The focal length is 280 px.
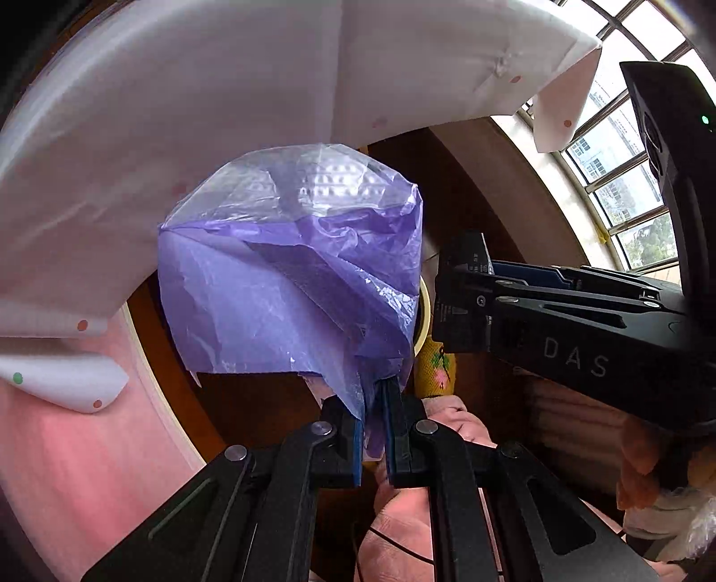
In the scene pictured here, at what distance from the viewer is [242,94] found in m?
0.118

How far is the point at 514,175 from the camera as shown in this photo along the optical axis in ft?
1.840

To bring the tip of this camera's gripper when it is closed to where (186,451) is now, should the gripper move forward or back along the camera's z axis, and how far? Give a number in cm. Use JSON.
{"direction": "forward", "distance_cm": 19.2}

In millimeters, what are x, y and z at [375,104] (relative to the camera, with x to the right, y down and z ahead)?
(5, -178, 194)

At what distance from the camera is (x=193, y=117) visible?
0.110 metres

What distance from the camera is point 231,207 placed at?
0.076 metres

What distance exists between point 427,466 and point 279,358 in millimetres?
50

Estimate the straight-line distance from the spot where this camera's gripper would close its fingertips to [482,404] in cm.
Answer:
71.5

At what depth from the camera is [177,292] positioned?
68 mm

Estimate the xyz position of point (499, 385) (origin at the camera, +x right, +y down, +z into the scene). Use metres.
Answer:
(0.388, 0.235, 0.732)

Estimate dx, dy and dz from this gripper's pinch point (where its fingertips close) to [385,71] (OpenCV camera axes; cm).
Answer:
(1.2, -21.6, 2.4)

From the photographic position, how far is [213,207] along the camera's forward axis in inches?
2.98

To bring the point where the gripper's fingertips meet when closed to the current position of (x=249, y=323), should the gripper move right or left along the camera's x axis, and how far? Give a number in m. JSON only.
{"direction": "left", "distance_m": 0.033}

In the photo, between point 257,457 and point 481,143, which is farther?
point 481,143

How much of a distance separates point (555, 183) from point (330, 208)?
2.177 feet

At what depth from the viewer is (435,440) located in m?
0.067

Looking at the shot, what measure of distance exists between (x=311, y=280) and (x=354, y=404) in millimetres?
43

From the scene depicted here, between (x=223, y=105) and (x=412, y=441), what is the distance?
7.73 inches

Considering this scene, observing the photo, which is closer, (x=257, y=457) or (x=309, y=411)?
(x=257, y=457)

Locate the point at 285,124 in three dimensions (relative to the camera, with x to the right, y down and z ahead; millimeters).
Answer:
(-63, -136, 166)

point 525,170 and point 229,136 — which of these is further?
point 525,170

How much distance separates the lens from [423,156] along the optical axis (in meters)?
0.796

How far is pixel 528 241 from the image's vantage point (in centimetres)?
64.7

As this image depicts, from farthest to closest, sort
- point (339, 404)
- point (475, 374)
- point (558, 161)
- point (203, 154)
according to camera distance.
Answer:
point (475, 374) → point (558, 161) → point (203, 154) → point (339, 404)

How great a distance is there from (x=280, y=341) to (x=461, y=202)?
2.790 ft

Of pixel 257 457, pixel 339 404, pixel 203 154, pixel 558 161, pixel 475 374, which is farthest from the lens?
pixel 475 374

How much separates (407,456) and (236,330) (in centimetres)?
5.9
